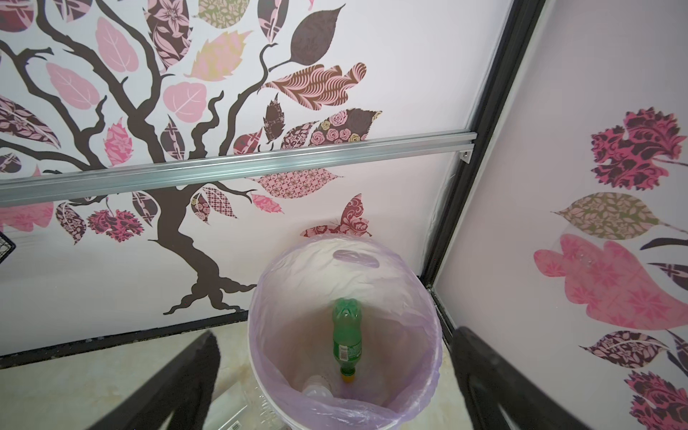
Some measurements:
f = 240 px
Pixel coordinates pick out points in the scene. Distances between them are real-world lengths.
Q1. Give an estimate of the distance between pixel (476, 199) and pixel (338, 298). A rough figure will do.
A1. Approximately 37 cm.

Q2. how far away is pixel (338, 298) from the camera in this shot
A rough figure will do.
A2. Approximately 52 cm.

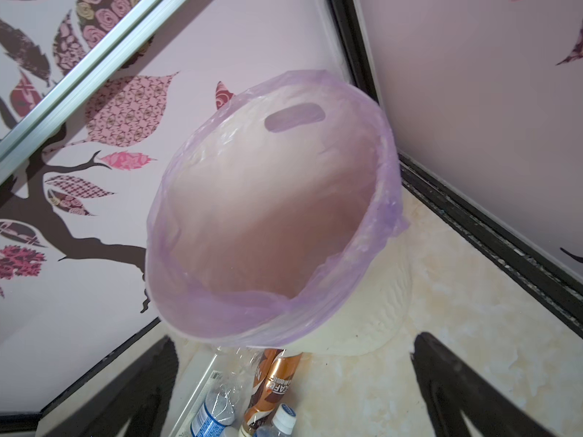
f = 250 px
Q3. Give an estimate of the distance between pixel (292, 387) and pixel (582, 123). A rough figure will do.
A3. Approximately 47 cm.

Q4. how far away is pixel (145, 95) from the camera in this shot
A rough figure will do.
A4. Approximately 39 cm.

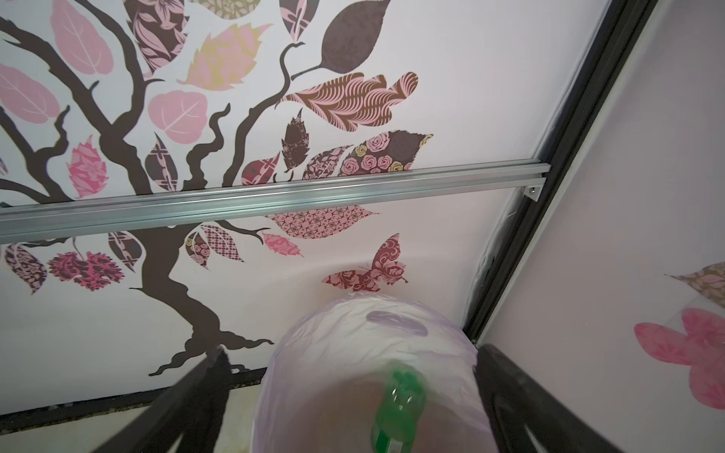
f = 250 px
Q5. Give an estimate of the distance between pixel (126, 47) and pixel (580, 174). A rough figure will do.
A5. Approximately 59 cm.

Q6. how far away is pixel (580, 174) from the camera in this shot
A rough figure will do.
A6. Approximately 38 cm.

